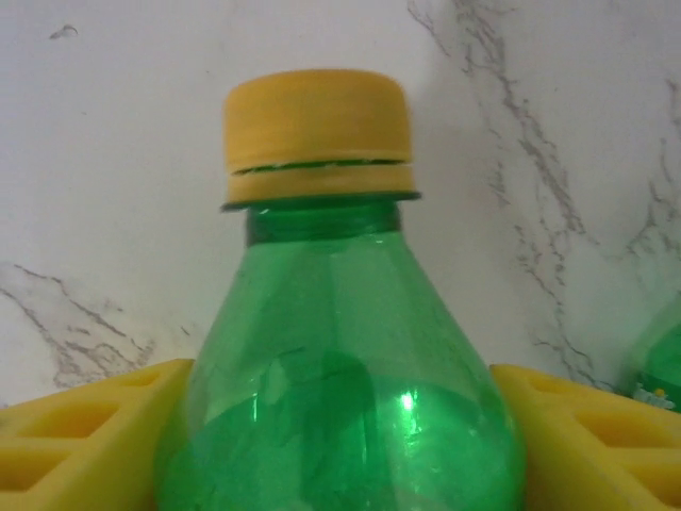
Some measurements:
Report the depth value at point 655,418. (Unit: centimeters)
About 6.7 cm from the camera.
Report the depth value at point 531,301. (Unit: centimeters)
About 12.0 cm from the camera.
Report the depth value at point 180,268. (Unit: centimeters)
About 9.4 cm from the camera.
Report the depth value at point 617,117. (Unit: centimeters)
About 12.1 cm from the camera.
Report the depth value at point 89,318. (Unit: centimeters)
About 9.1 cm from the camera.
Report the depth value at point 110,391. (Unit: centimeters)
About 7.6 cm from the camera.
